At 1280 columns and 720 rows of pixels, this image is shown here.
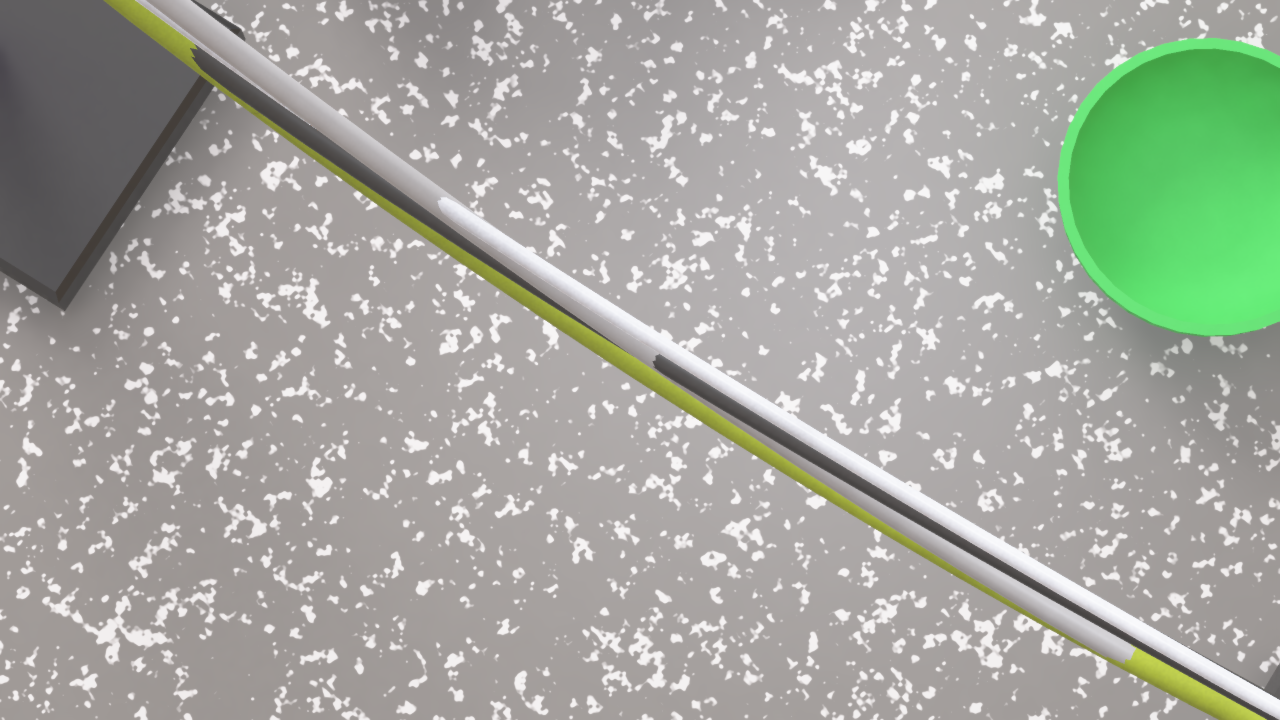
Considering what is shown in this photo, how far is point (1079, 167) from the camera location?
102.9cm

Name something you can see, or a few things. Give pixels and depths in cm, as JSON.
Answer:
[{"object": "bowl", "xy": [1180, 186], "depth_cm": 104.0}]

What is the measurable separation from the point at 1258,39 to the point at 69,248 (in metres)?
0.335

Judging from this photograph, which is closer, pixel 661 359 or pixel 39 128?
pixel 661 359

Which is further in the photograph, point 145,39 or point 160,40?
point 145,39

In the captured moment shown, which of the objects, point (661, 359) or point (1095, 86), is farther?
point (1095, 86)

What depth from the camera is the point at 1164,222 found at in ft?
3.406

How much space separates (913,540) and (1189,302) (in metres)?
0.204

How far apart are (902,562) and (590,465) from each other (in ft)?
0.293

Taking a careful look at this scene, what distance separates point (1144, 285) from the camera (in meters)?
1.031

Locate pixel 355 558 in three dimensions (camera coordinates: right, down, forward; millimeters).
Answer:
(-78, 54, 1026)

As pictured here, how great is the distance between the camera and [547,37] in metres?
1.054

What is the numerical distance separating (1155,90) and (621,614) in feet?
0.675

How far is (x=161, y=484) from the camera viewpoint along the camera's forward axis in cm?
103.0

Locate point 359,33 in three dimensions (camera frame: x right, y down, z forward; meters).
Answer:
(-0.079, -0.091, 1.054)

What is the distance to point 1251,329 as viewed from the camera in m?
1.008

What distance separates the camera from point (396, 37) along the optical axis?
1054 mm

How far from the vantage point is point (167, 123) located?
3.393 ft
